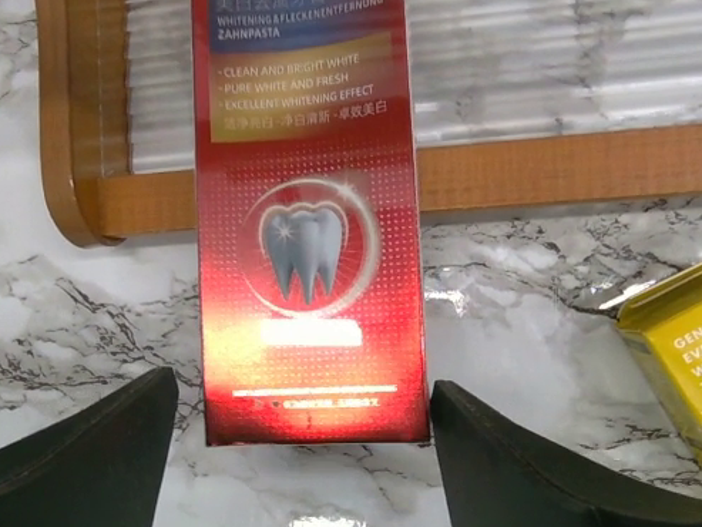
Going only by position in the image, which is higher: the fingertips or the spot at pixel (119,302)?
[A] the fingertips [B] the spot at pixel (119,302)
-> [B]
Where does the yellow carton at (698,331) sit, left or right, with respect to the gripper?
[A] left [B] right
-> [B]
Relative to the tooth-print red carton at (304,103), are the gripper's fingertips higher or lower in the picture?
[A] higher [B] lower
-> [B]
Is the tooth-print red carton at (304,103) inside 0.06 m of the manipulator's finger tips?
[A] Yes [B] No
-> [B]
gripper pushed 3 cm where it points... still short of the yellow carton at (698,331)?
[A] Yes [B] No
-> [B]
